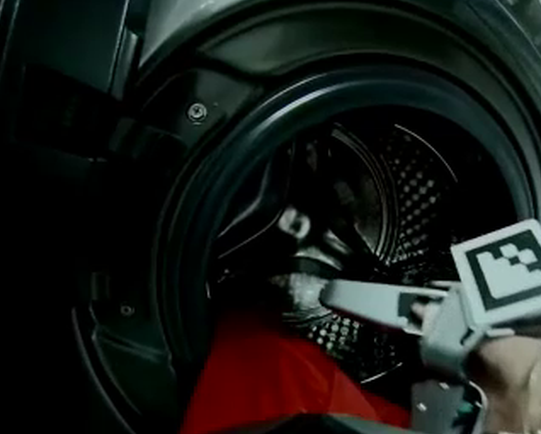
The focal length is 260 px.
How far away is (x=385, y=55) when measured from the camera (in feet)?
0.522

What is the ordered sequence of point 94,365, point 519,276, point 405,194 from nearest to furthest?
point 519,276
point 94,365
point 405,194

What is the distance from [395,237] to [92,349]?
2.096 feet

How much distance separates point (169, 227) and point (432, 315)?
0.178m

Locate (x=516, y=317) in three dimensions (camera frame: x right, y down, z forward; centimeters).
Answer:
(13.0, 4.6, 9.2)

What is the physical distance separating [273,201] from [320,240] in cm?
16.6

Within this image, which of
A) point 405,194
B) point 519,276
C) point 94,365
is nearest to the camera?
point 519,276

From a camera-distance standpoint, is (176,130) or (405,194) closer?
(176,130)

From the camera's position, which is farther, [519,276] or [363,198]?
[363,198]

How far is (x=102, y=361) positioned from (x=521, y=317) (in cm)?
27.4

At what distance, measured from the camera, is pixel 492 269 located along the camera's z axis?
0.119m

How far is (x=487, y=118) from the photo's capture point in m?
0.173

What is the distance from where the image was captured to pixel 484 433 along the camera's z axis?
86 millimetres

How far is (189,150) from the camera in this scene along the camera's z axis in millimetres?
157

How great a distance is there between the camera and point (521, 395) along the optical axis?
0.075m

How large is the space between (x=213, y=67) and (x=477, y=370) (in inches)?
9.48

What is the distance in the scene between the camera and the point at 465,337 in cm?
10.8

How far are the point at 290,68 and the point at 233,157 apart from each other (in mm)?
64

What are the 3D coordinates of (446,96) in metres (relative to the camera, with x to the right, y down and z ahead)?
(0.125, -0.098, 0.166)

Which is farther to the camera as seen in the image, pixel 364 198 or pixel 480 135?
pixel 364 198

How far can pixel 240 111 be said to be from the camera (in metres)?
0.157

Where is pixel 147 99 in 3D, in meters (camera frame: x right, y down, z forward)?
(-0.072, -0.071, 0.149)

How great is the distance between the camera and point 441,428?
96 mm
